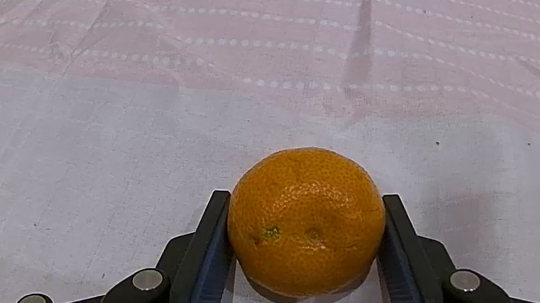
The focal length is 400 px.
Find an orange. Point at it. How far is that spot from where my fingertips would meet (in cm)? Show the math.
Where the fingertips would meet: at (309, 213), depth ≈ 12.9 cm
Orange: at (307, 231), depth ≈ 9.3 cm
Ahead = object depth − fingertip depth = 9.3 − 12.9 = -3.6 cm
Right of the fingertips ≈ -0.1 cm
Down from the fingertips ≈ -0.5 cm
Total distance = √(ahead² + right² + down²) = √((-3.6)² + (-0.1)² + (-0.5)²) = 3.6 cm
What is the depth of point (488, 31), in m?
0.189
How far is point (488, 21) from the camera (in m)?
0.195
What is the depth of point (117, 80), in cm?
15.9
